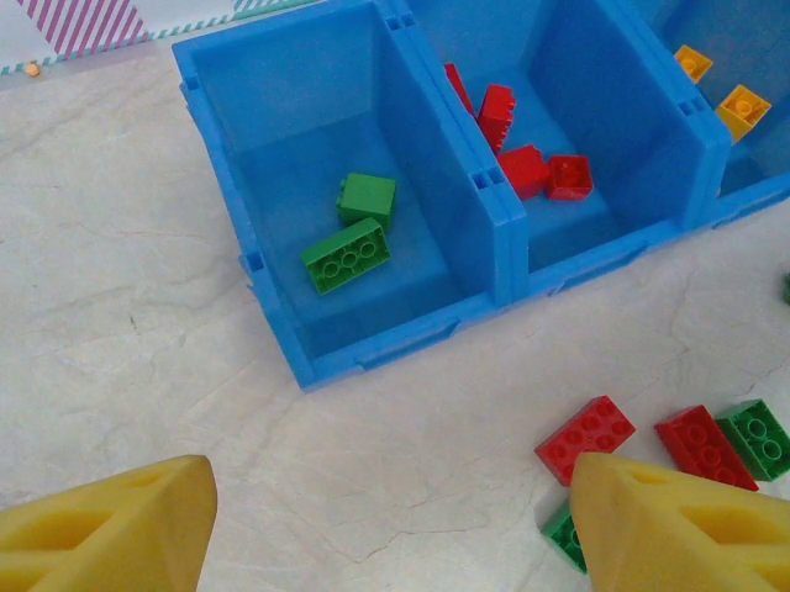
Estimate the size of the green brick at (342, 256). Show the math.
Physical size ~ 6.3 cm
Edges: (310, 274), (383, 235)
Apparent size = sqrt((383 - 310)**2 + (274 - 235)**2) = 83 px
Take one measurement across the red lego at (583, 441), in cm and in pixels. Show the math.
Physical size ~ 6.6 cm
Edges: (551, 469), (619, 411)
Apparent size = sqrt((619 - 551)**2 + (469 - 411)**2) = 89 px
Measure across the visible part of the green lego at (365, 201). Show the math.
Physical size ~ 4.1 cm
Edges: (340, 197), (392, 206)
Apparent size = sqrt((392 - 340)**2 + (206 - 197)**2) = 53 px
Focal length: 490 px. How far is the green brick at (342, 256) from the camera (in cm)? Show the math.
Distance from the camera = focal length * physical size / apparent size = 490 * 6.3 / 83 = 37.2 cm
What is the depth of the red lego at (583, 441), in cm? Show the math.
Distance from the camera = focal length * physical size / apparent size = 490 * 6.6 / 89 = 36.3 cm
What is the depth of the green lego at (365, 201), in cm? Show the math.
Distance from the camera = focal length * physical size / apparent size = 490 * 4.1 / 53 = 37.9 cm
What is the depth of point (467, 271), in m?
0.355
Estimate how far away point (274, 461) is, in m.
0.343
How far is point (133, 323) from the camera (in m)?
0.372
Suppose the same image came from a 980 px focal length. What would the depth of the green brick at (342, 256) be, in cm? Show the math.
Distance from the camera = focal length * physical size / apparent size = 980 * 6.3 / 83 = 74.4 cm
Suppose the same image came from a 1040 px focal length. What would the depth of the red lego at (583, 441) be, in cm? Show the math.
Distance from the camera = focal length * physical size / apparent size = 1040 * 6.6 / 89 = 77.1 cm
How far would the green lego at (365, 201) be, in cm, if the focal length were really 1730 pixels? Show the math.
Distance from the camera = focal length * physical size / apparent size = 1730 * 4.1 / 53 = 133.8 cm
